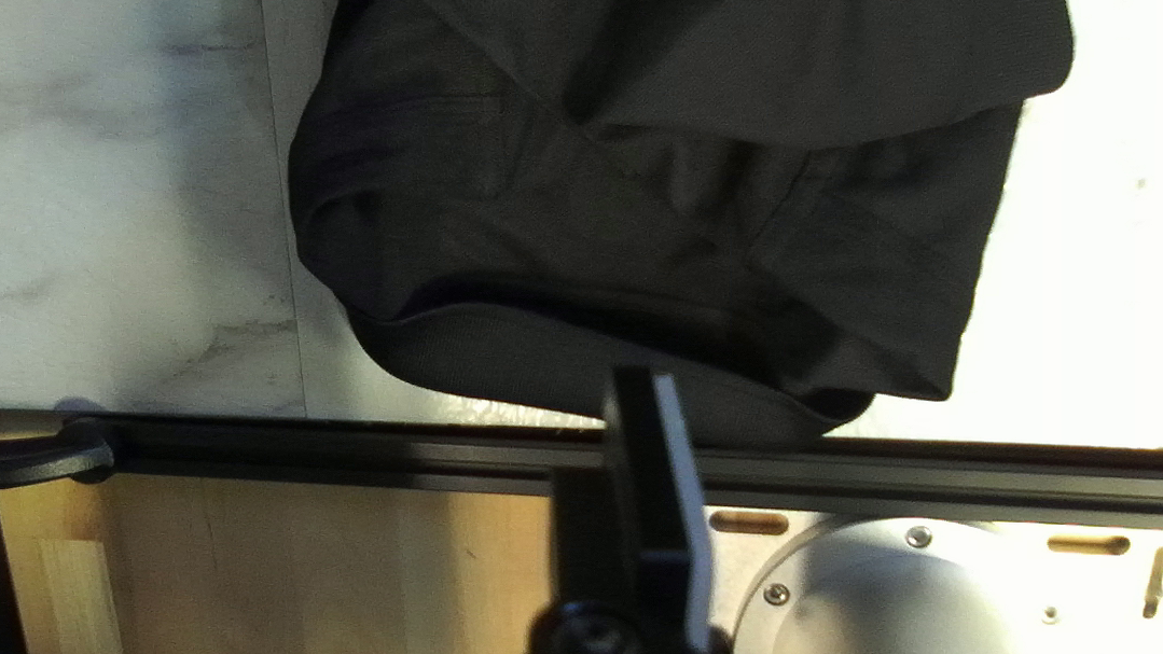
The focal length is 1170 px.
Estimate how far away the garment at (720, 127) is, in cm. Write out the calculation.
Actual size: about 21.5 cm
Opposite edges: (300, 127), (1014, 127)
Size in pixels = 1014 - 300 = 714 px
Distance = focal length * actual size / size in pixels = 1170 * 21.5 / 714 = 35.2 cm
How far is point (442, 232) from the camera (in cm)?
38.1
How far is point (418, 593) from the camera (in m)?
0.486
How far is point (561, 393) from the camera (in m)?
0.398
